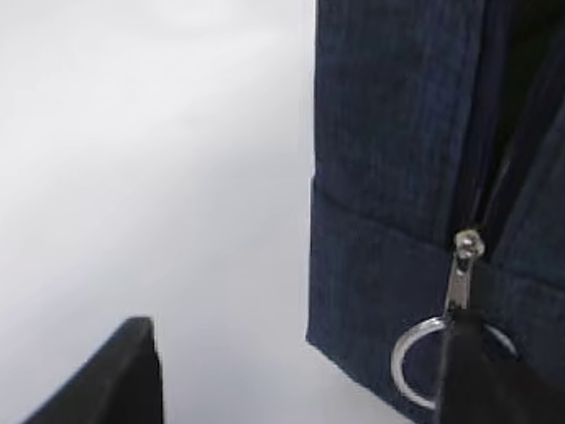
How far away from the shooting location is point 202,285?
333 mm

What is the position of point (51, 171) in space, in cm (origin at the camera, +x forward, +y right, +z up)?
(42.5, -12.0, 2.1)

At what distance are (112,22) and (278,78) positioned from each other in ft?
0.563

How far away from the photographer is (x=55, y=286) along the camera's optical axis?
349 mm

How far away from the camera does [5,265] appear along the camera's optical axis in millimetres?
366

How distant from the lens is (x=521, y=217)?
176 mm

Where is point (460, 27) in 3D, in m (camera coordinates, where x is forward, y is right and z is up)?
(0.161, 0.036, 0.037)

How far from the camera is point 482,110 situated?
168mm

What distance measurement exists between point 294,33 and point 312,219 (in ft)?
1.001

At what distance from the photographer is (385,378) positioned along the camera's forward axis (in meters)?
0.244

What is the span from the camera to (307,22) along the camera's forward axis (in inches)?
20.57

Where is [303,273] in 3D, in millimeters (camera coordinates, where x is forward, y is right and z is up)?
(328, 8, -25)

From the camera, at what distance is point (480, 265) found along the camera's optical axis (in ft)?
0.630

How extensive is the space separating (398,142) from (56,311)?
0.654 feet

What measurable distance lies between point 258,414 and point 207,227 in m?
0.111

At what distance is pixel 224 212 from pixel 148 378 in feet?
0.866

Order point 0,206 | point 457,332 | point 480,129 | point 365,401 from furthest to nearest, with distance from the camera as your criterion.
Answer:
point 0,206 > point 365,401 > point 480,129 > point 457,332

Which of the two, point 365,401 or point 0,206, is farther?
point 0,206

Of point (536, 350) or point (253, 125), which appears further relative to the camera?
point (253, 125)

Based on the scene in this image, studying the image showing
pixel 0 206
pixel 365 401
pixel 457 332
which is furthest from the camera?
pixel 0 206

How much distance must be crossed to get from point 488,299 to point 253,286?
14.5cm

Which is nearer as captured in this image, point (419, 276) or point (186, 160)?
point (419, 276)

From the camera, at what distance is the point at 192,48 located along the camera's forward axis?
518 millimetres
